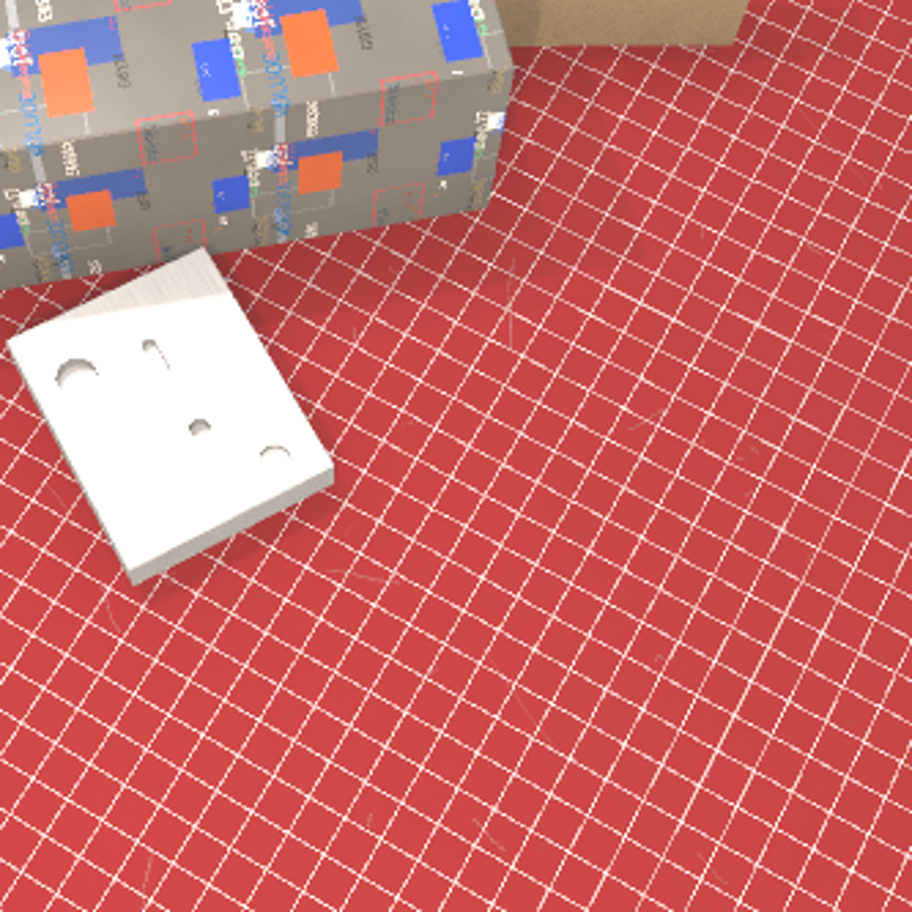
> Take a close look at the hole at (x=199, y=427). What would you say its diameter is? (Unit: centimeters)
Approx. 0.7 cm.
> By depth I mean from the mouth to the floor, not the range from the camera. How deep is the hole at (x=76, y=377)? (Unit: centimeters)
Approx. 0.6 cm.
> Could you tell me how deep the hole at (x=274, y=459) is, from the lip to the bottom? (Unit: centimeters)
Approx. 0.3 cm.
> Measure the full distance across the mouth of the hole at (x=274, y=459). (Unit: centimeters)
Approx. 1.1 cm.
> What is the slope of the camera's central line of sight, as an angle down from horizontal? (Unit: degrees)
Approx. 68°.
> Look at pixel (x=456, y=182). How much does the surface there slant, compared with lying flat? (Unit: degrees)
Approx. 90°.
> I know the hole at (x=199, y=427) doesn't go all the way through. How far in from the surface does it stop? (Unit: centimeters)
Approx. 0.5 cm.
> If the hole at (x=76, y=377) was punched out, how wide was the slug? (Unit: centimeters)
Approx. 1.4 cm.
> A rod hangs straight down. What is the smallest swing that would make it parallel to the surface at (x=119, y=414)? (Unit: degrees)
Approx. 90°.
